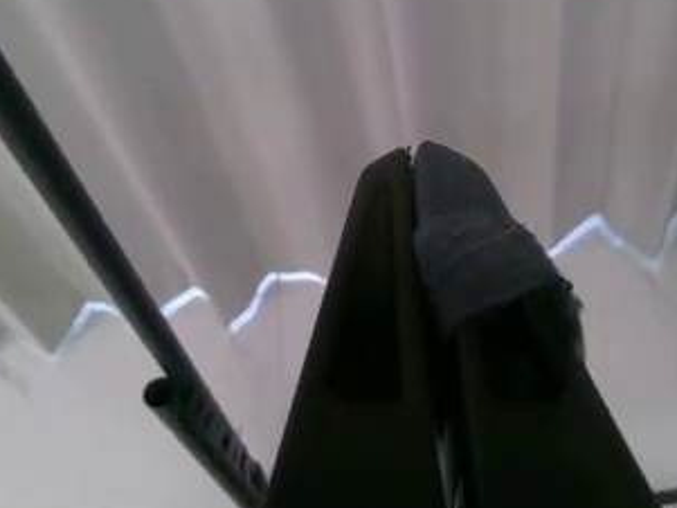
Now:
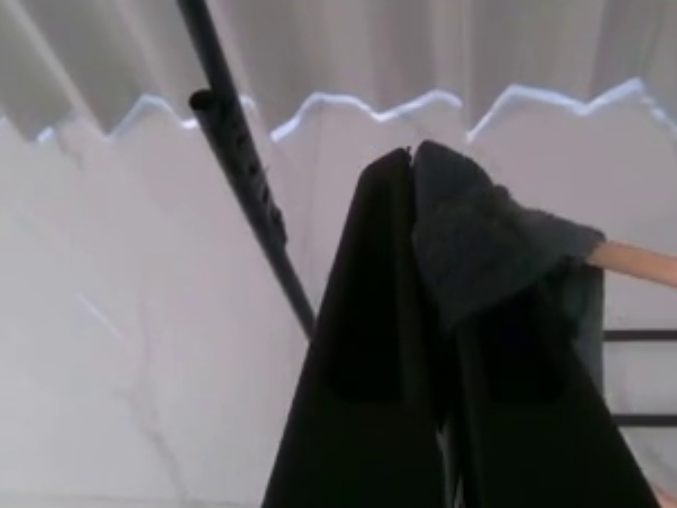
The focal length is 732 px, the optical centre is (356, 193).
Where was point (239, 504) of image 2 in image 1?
out of view
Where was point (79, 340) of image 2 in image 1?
out of view
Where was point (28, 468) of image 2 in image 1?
out of view
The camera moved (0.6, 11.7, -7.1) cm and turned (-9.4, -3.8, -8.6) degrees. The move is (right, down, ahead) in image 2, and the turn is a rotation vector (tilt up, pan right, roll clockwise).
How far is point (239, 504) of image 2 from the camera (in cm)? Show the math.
In image 1: out of view, so can't triangulate
Estimated depth ≈ 115.8 cm
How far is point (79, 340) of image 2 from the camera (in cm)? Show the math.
In image 1: out of view, so can't triangulate
Estimated depth ≈ 134.7 cm
